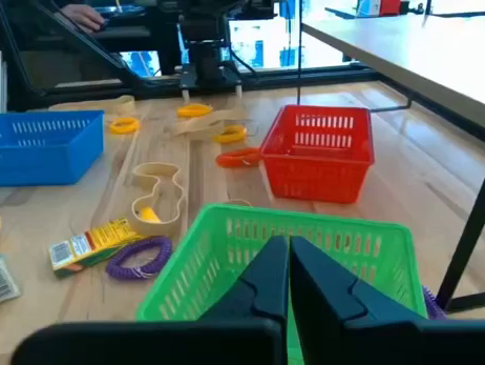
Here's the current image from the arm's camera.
[request] Would the right arm have the shorter reach to the purple coil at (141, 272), if arms stood at the photo's left and right edges?
[reply] no
[request] Splitting the photo down the middle, which half would be safe to throw away if the purple coil is needed, left or right?
[reply] right
[request] Which half, top or bottom, does the red basket at (318, 161) occupy after the frame is given a three-quarter turn anticlockwise?
[reply] bottom
